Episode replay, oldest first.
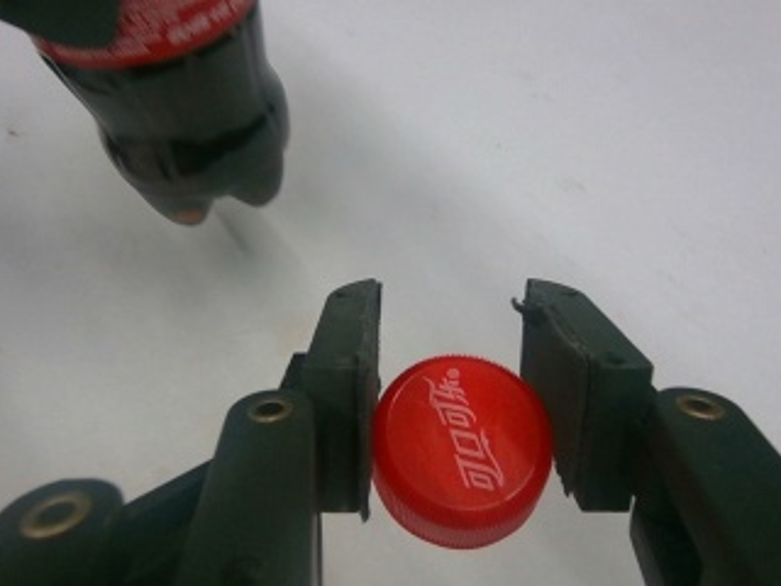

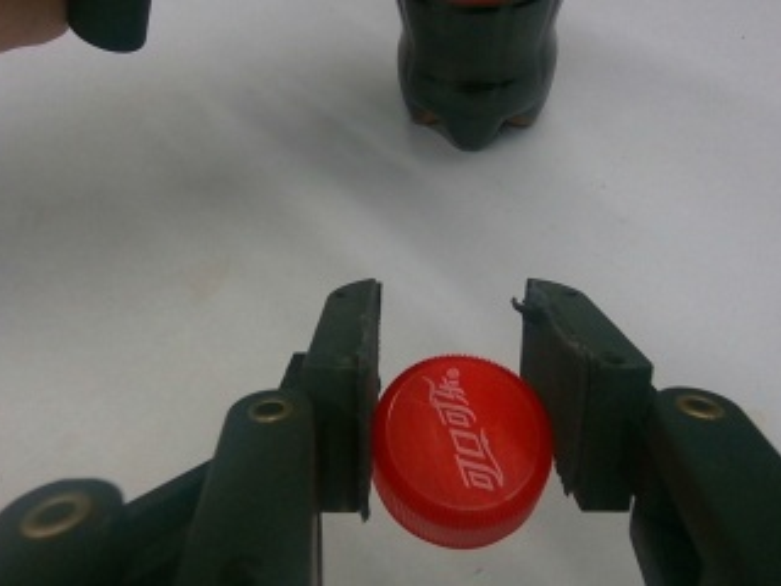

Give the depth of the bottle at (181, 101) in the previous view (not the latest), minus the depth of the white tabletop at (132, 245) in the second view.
-7.3 cm

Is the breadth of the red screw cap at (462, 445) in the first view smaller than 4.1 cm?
yes

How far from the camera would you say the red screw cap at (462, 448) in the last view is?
~7.0 cm

